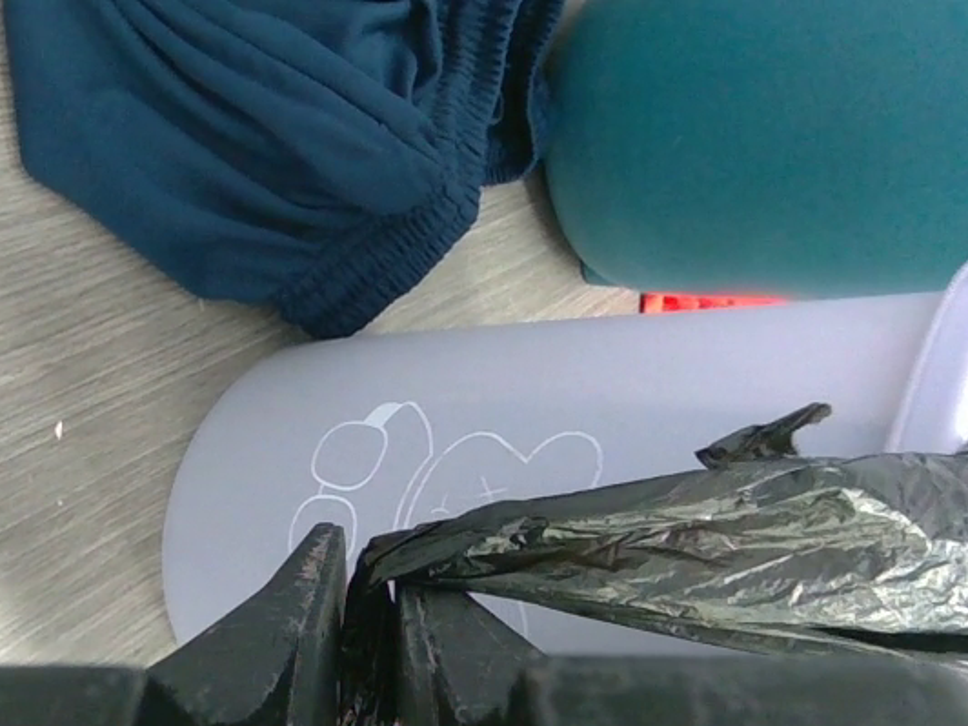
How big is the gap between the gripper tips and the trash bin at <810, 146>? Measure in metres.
0.336 m
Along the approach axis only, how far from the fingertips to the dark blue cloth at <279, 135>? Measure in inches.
7.5 in
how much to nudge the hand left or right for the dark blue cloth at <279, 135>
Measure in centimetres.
Left: 3.4 cm
